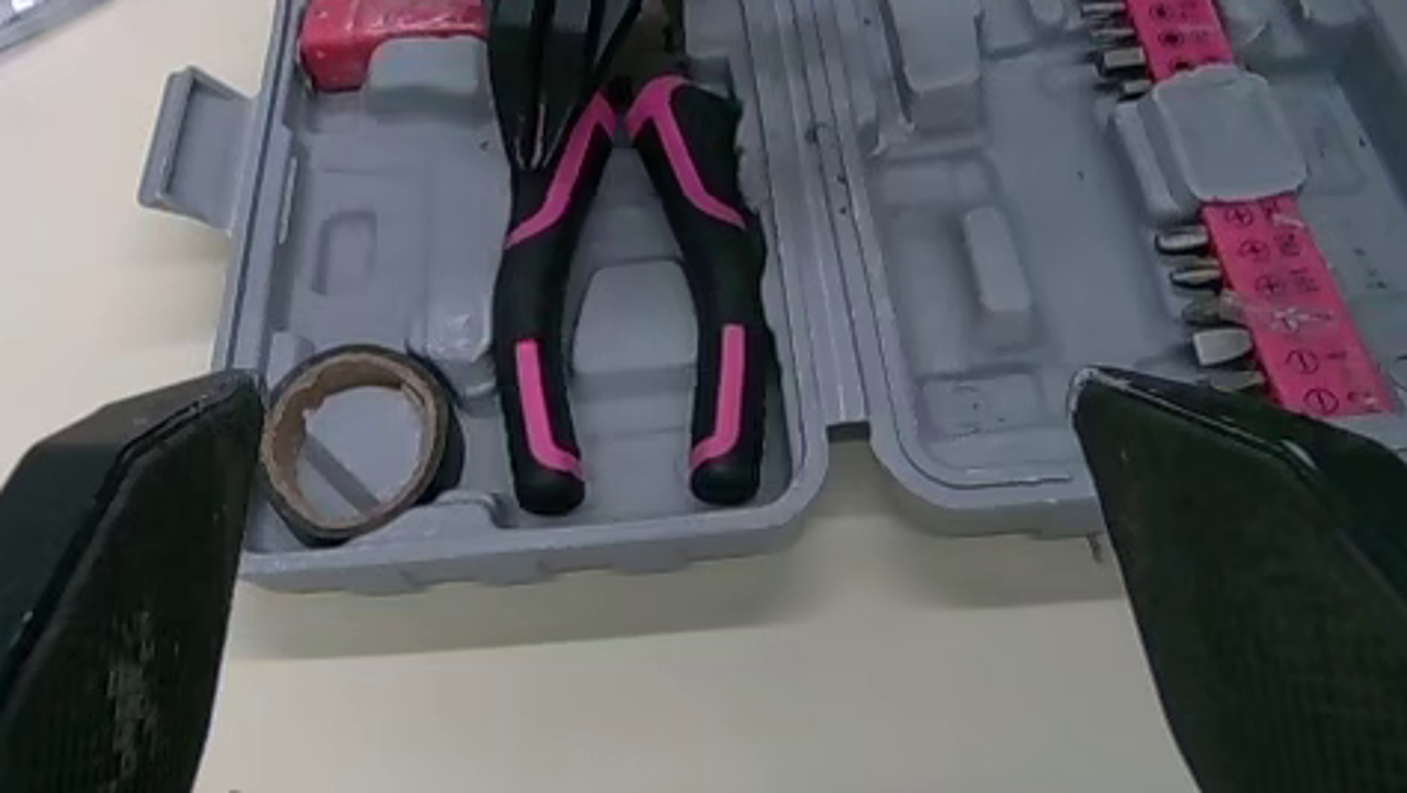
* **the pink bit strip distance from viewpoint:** 21 centimeters
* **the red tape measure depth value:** 28 centimeters
